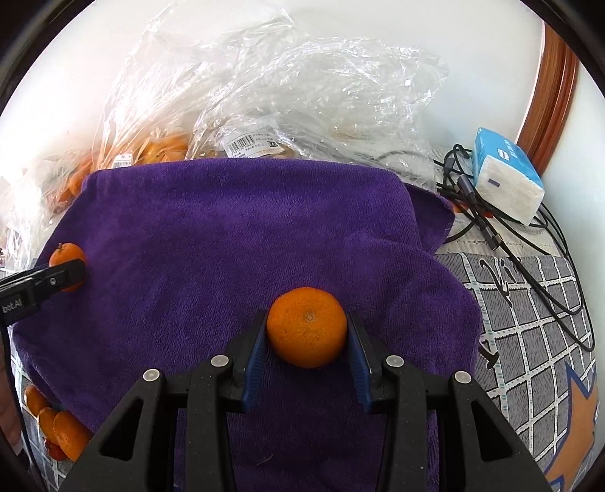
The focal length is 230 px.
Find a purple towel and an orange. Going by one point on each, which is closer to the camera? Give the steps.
Purple towel: at (196, 245), depth ~ 15.8 cm
Orange: at (305, 320), depth ~ 10.0 cm
Compare the depths: 10.0 < 15.8
Closer to the camera: orange
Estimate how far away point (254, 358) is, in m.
0.08
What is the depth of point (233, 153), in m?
0.19
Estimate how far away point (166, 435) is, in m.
0.05
